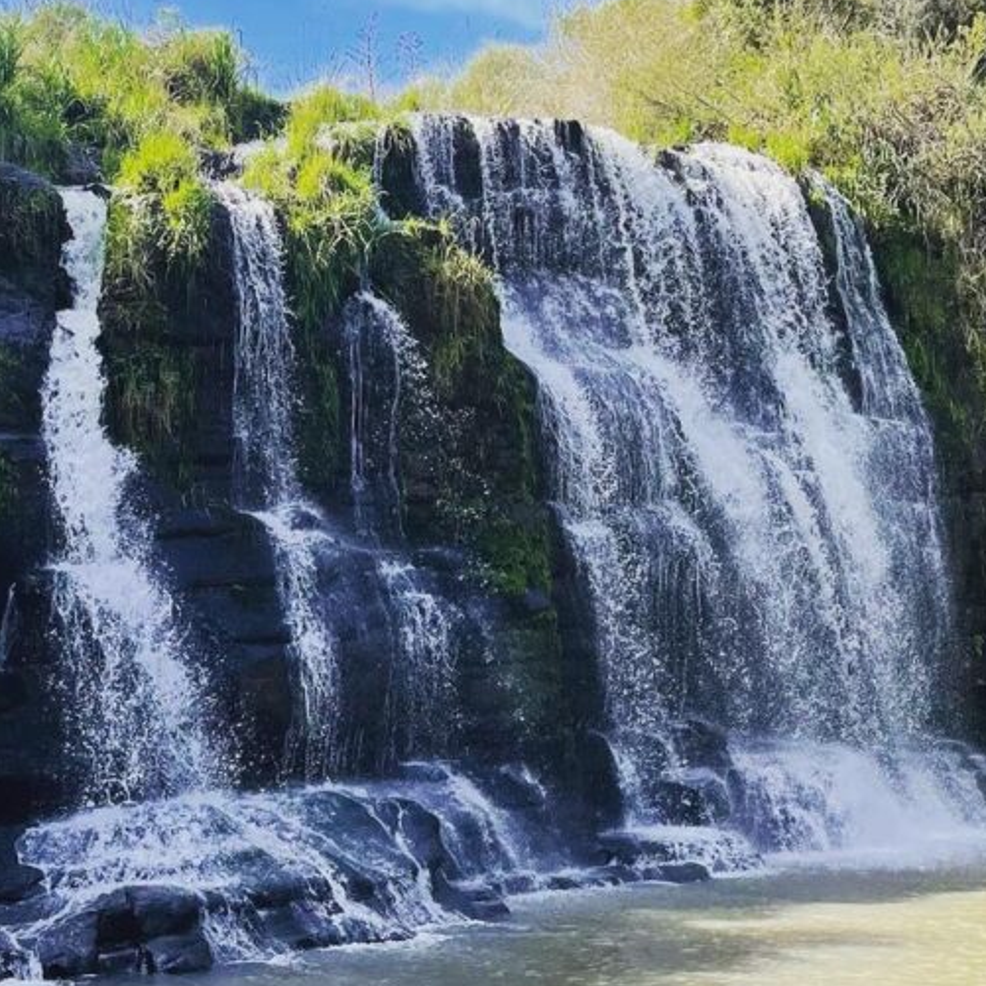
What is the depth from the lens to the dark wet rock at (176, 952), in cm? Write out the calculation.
Opposite edges: (148, 952), (212, 952)
Actual span parallel to the image plane ≈ 35.5 cm
Span in pixels = 212 − 148 = 64 px
Focal length ≈ 1770 px
Depth = focal length × actual span / span in pixels = 1770 × 35.5 / 64 = 981.8 cm
